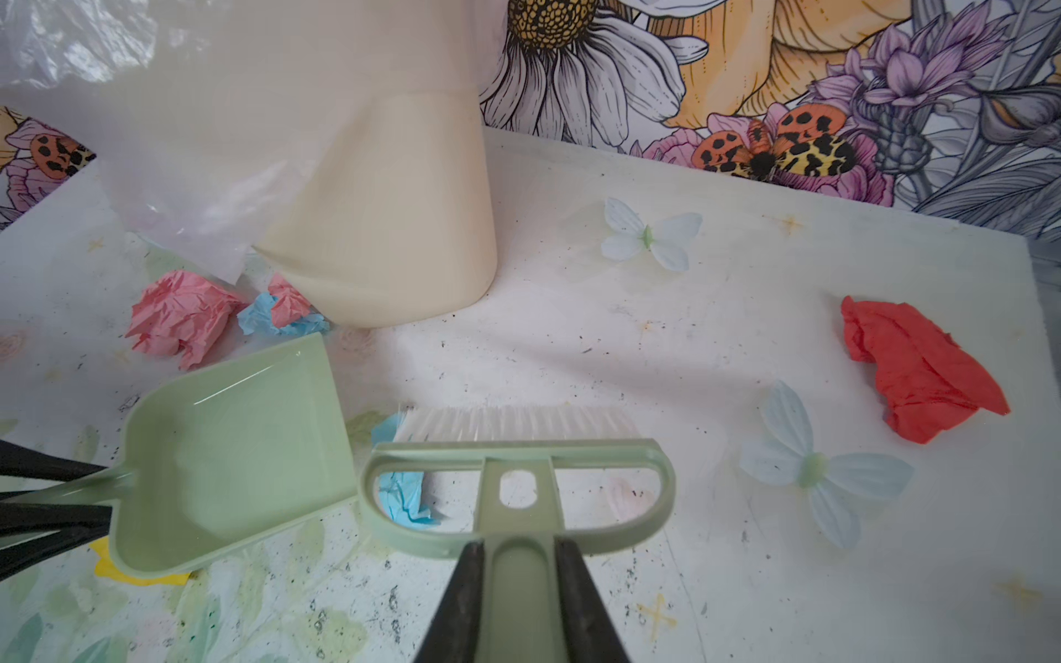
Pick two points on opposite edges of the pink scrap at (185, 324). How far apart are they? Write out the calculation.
True span ≈ 8.4 cm
Edges: (142, 294), (213, 343)
Span in pixels = sqrt((213 - 142)^2 + (343 - 294)^2) = 86 px
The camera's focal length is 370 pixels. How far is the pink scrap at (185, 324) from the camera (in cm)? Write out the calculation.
Depth = focal length * true span / span in pixels = 370 * 8.4 / 86 = 36.1 cm
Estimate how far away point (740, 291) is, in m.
0.351
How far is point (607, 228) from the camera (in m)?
0.399
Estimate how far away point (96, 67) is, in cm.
13.4
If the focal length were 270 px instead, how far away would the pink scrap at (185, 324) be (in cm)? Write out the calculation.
Depth = focal length * true span / span in pixels = 270 * 8.4 / 86 = 26.4 cm
